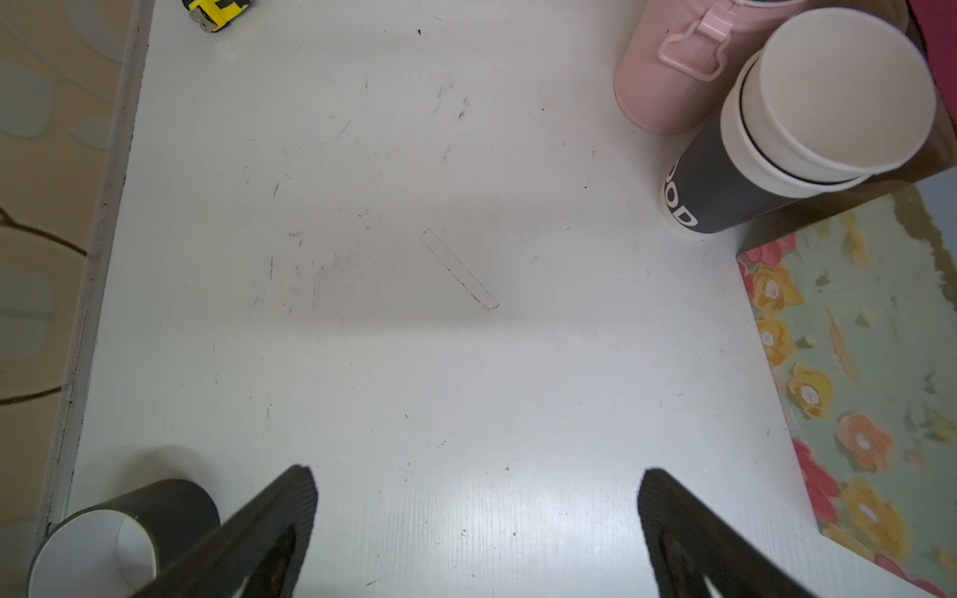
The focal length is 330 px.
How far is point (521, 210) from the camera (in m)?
0.30
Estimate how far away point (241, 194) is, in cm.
30.6
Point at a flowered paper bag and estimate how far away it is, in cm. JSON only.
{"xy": [854, 389], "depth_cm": 21.1}
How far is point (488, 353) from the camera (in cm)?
27.9
